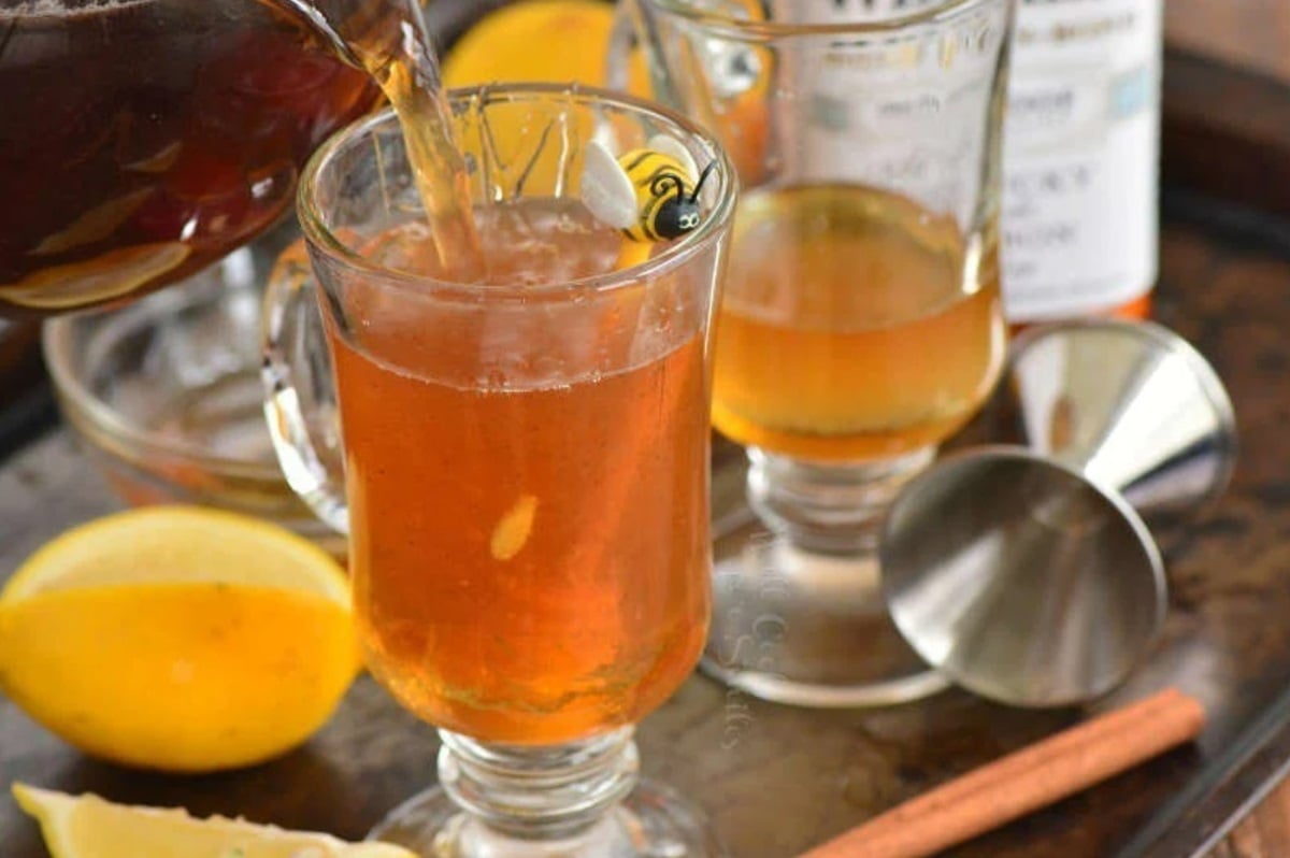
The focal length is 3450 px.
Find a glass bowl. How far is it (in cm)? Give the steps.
Location: (180, 398)
Opposite edges: (112, 310), (334, 553)
Size in pixels = sqrt((334 - 112)**2 + (553 - 310)**2) = 329 px
True size ~ 7.1 cm
Depth = focal length * true size / size in pixels = 3450 * 7.1 / 329 = 74.5 cm
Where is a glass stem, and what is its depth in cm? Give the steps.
Location: (536, 795)
Opposite edges: (452, 798), (634, 782)
Size in pixels = sqrt((634 - 452)**2 + (798 - 782)**2) = 183 px
True size ~ 3.2 cm
Depth = focal length * true size / size in pixels = 3450 * 3.2 / 183 = 60.3 cm
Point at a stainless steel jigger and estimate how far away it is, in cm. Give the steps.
Location: (1060, 515)
Opposite edges: (952, 680), (1176, 337)
Size in pixels = sqrt((1176 - 952)**2 + (680 - 337)**2) = 410 px
True size ~ 7.9 cm
Depth = focal length * true size / size in pixels = 3450 * 7.9 / 410 = 66.5 cm
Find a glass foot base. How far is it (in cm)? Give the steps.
Location: (806, 627)
Opposite edges: (716, 573), (928, 695)
Size in pixels = sqrt((928 - 716)**2 + (695 - 573)**2) = 245 px
True size ~ 4.8 cm
Depth = focal length * true size / size in pixels = 3450 * 4.8 / 245 = 67.6 cm
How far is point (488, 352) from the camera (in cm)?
54.7
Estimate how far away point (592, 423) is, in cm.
55.4
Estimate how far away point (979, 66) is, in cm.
64.3
